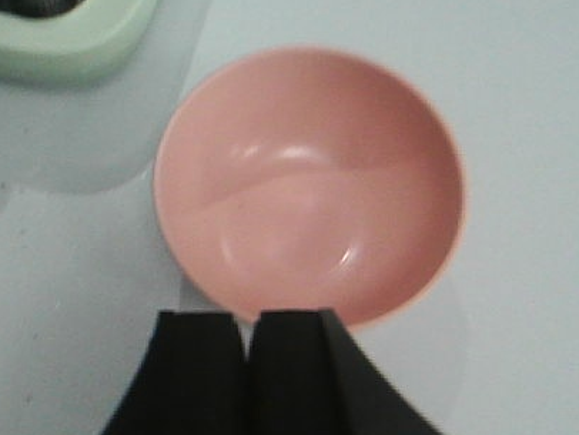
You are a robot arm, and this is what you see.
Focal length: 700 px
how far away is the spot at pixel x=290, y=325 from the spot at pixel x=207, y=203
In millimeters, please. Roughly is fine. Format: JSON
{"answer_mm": 226}
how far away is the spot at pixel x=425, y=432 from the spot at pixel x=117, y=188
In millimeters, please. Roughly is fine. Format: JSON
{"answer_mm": 295}
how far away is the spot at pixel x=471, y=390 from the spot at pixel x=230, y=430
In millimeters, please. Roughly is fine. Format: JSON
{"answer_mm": 268}
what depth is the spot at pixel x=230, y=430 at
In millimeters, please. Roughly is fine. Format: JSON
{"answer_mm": 84}
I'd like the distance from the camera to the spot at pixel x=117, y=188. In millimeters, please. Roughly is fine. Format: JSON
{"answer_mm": 356}
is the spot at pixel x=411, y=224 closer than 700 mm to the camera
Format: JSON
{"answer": true}
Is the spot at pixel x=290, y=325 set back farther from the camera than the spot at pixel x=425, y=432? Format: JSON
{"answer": true}
